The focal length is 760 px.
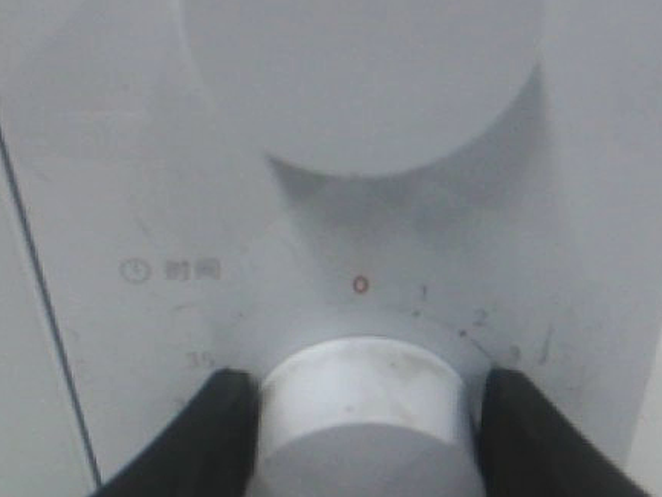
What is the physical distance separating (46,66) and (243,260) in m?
0.036

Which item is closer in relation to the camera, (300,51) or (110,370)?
(300,51)

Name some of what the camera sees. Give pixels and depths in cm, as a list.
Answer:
- power knob (358, 19): 7.5 cm

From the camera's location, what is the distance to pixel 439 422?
0.108 m

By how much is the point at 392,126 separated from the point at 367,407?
0.142 feet

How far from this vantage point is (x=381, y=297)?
0.370 ft

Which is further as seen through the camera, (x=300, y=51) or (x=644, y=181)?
(x=644, y=181)

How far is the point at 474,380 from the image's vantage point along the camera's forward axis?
0.398 feet

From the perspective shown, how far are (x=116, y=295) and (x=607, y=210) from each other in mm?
72

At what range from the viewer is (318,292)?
0.369ft

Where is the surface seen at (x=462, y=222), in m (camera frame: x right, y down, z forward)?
(0.018, -0.004, 0.106)

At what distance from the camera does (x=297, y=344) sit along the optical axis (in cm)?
11.7

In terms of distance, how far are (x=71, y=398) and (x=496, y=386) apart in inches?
2.64

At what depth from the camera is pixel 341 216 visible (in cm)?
10.6

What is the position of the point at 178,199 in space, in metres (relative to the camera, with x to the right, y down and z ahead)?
(-0.021, -0.007, 0.105)

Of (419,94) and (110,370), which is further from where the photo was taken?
(110,370)

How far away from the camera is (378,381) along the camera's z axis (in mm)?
110

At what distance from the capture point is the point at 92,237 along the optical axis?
109 millimetres
